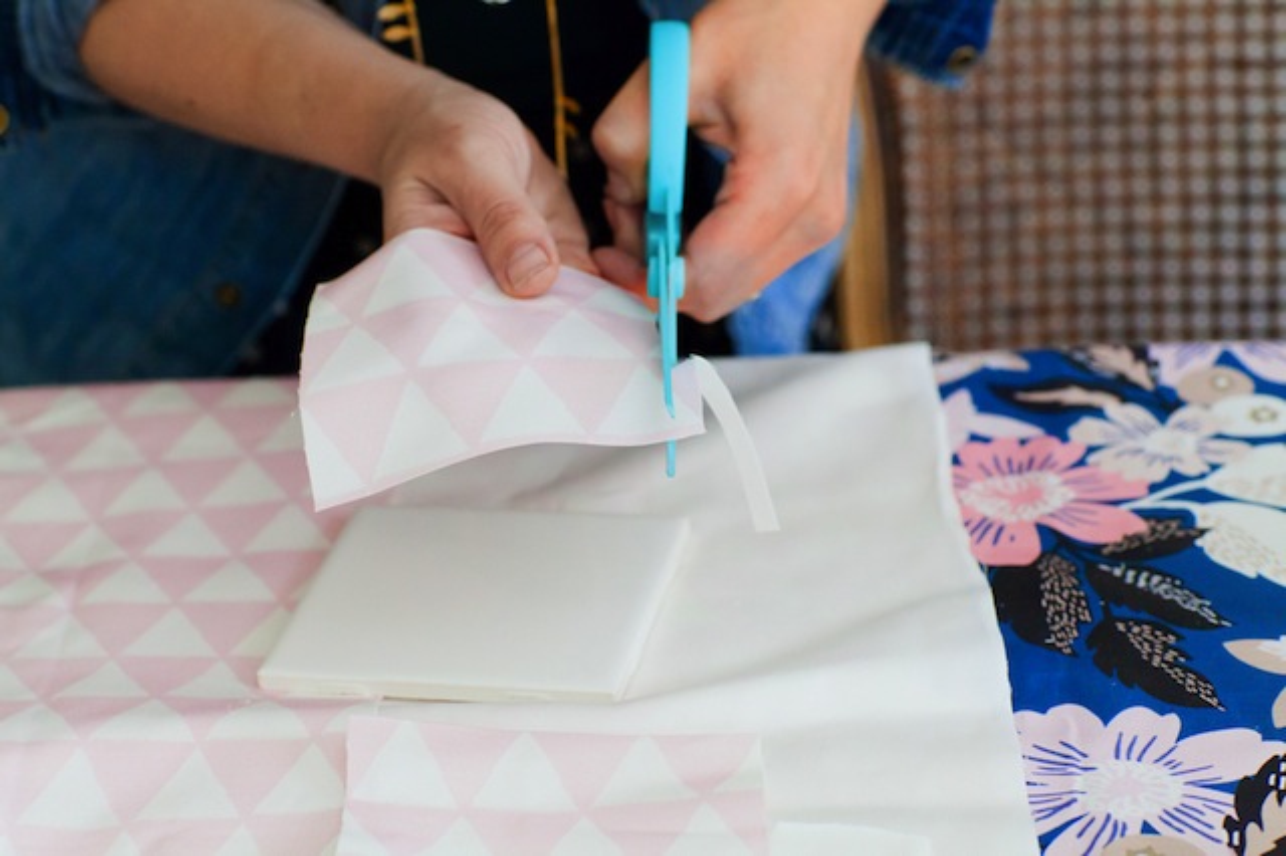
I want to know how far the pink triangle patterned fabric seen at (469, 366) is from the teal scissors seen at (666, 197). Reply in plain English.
It's about 9.9 centimetres.

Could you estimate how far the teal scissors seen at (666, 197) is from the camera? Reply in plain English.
Somewhere near 76.0 centimetres.

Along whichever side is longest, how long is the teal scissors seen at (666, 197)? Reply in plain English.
I make the teal scissors seen at (666, 197) about 15.5 centimetres.

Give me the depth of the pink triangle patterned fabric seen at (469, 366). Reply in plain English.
It's about 71.2 centimetres away.

